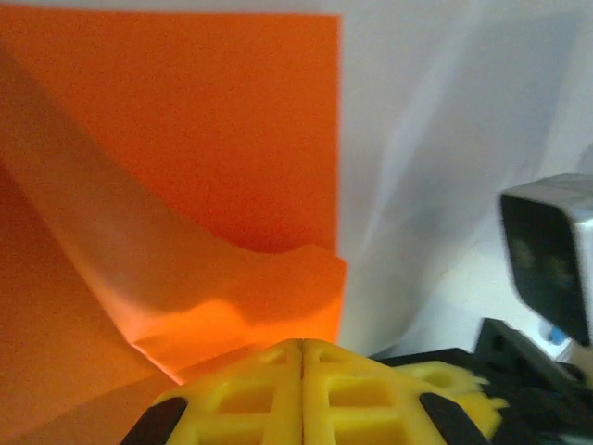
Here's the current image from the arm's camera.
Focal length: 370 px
* **the sheet near (186, 139) camera distance (centimeters):** 7.2
* **the spot at pixel (355, 372) camera distance (centimeters):** 7.2
* **the spot at pixel (257, 231) camera distance (centimeters):** 9.0
* **the spot at pixel (428, 189) camera distance (centimeters):** 14.0
* **the spot at pixel (372, 103) camera distance (centimeters):** 10.5
